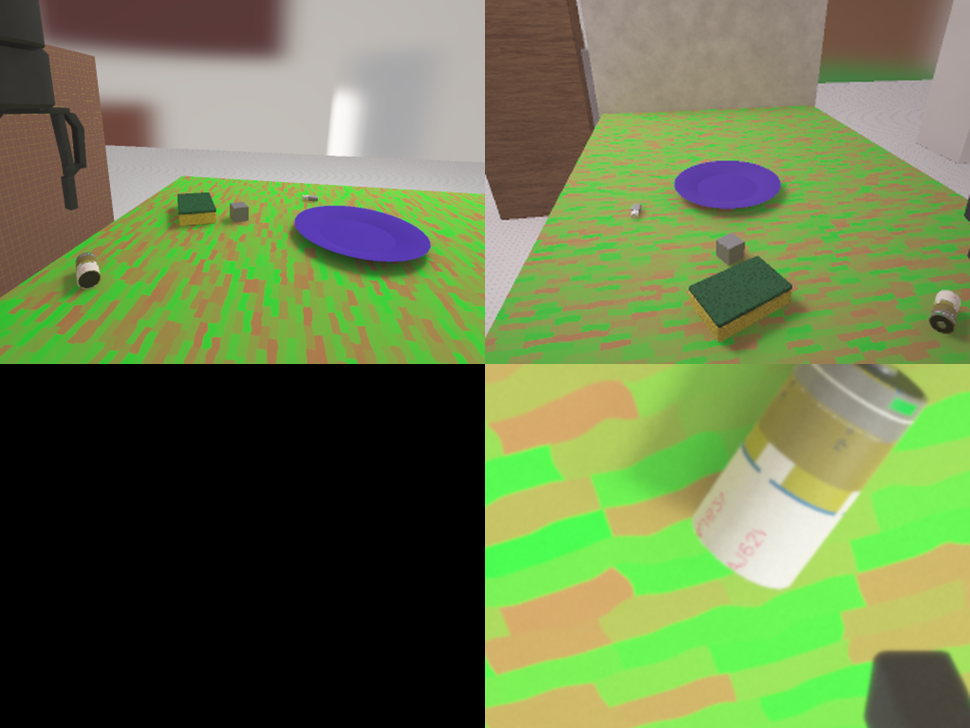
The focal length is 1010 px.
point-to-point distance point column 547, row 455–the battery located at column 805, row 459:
6cm
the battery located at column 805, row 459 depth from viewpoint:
20cm
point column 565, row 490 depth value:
23cm
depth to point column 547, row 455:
22cm
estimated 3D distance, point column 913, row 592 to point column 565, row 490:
9cm
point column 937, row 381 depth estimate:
23cm
